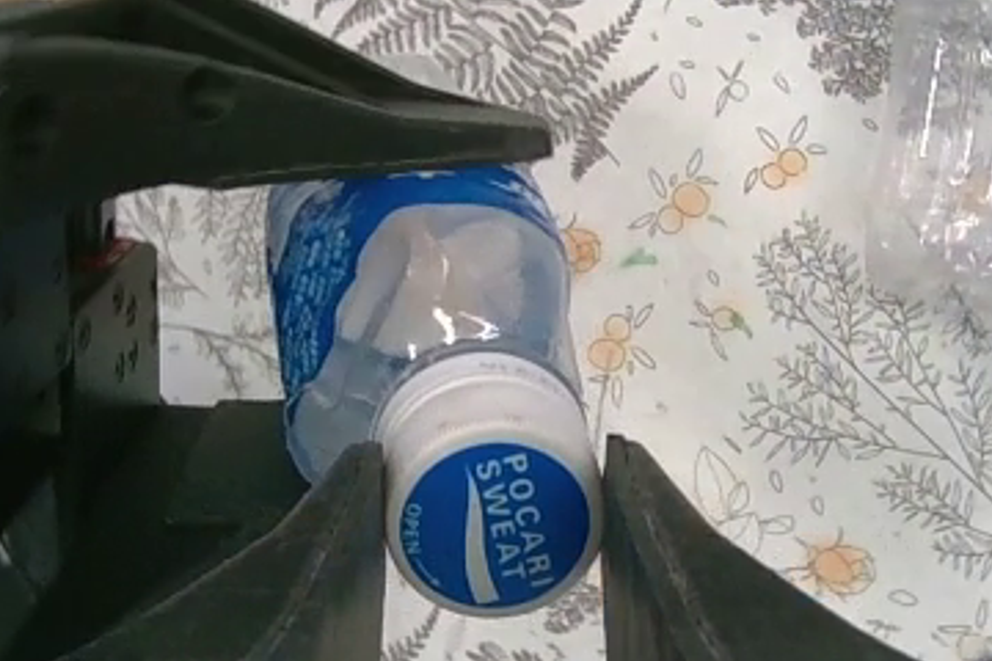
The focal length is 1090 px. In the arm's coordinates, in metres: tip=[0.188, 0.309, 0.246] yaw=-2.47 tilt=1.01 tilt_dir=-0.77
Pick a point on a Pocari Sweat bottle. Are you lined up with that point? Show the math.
Pocari Sweat bottle: at (420, 287)
Going straight down, the gripper lands at: (500, 468)
Error right in the image ≈ -0.017 m
Error up in the image ≈ 0.029 m
Image right, in the arm's axes = (cos(yaw), sin(yaw)) = (cos(-2.47), sin(-2.47)) = (-0.783, -0.622)
Image up, in the arm's axes = (-sin(yaw), cos(yaw)) = (0.622, -0.783)
Move = error right · image right + error up · image up = -0.017 · (-0.783, -0.622) + 0.029 · (0.622, -0.783) = (0.031, -0.012) m
New position = tip + move = (0.188, 0.309) + (0.031, -0.012) = (0.219, 0.297) m
Length of the move = √(0.031² + (-0.012)²) = 0.033 m
Lined up (within 0.02 m)? 0.033 ≥ 0.02, so no
